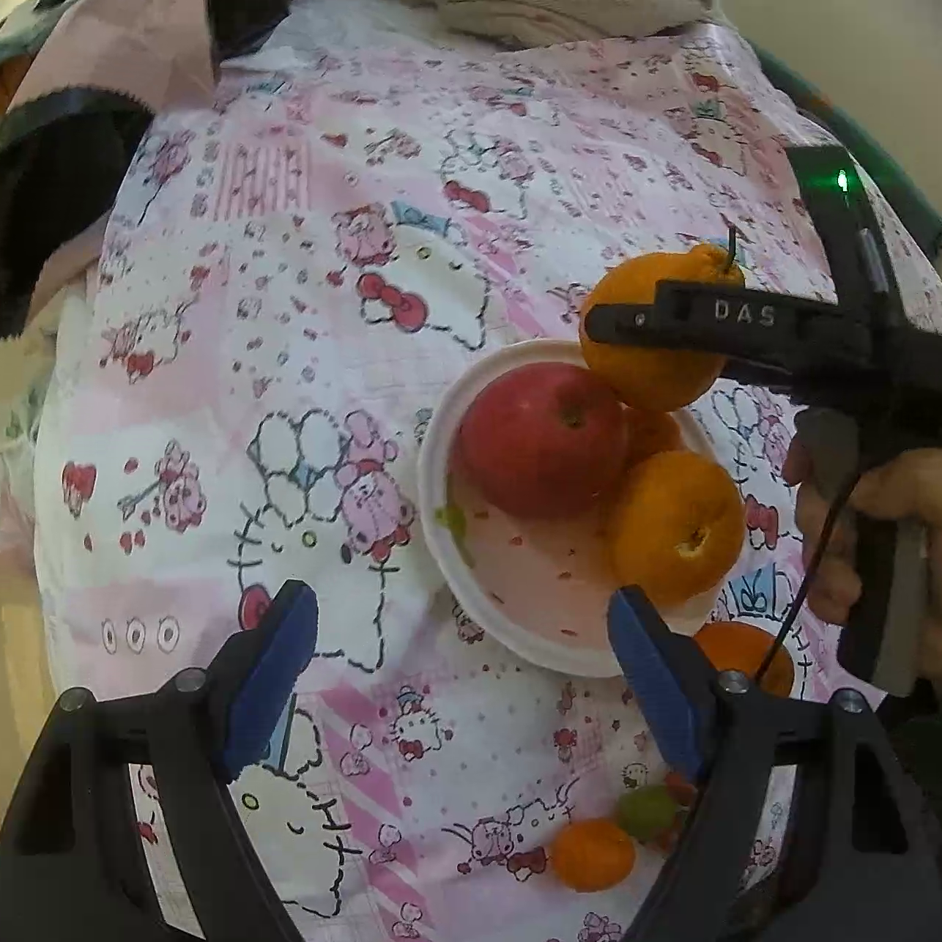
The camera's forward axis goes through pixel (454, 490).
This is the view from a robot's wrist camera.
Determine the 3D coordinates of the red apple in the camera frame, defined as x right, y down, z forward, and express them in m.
(0.036, -0.014, 0.199)
